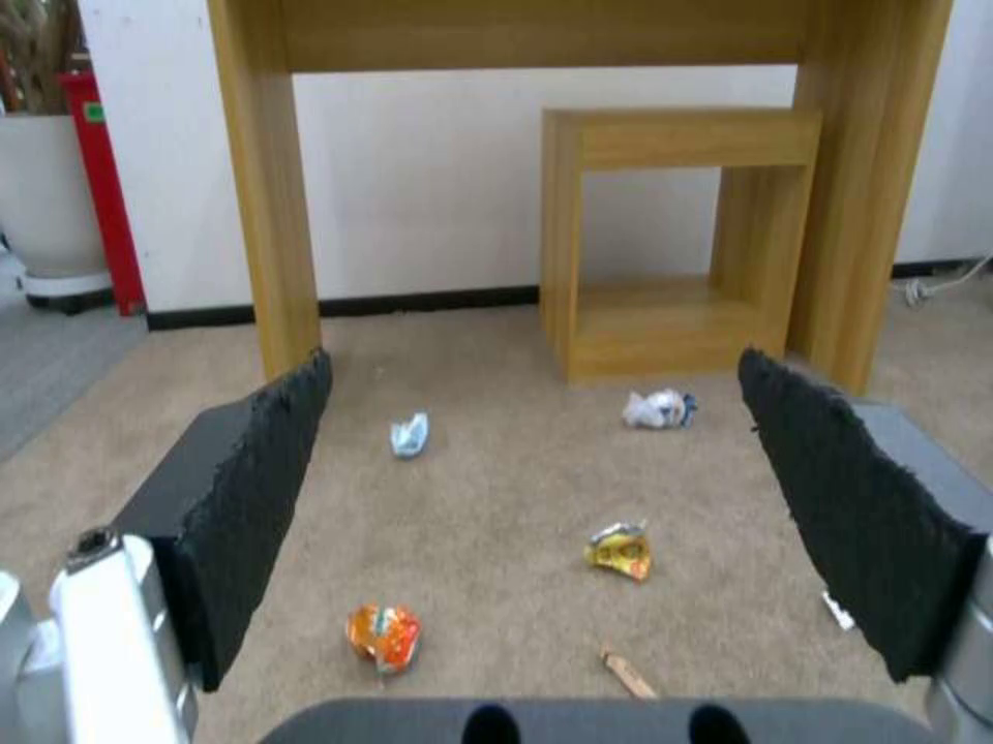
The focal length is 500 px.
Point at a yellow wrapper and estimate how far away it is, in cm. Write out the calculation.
Location: (619, 549)
Edges: (594, 535), (649, 555)
Size in pixels = sqrt((649 - 594)^2 + (555 - 535)^2) = 59 px
Real size: about 8.6 cm
Depth = focal length * real size / size in pixels = 500 * 8.6 / 59 = 72.9 cm
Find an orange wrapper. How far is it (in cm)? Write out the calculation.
Location: (384, 633)
Edges: (348, 637), (417, 641)
Size in pixels = sqrt((417 - 348)^2 + (641 - 637)^2) = 69 px
Real size: about 8.7 cm
Depth = focal length * real size / size in pixels = 500 * 8.7 / 69 = 63.0 cm
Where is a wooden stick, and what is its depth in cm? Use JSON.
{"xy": [619, 664], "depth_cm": 62.6}
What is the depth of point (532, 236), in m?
1.61
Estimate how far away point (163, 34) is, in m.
1.34
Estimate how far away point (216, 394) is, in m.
1.22
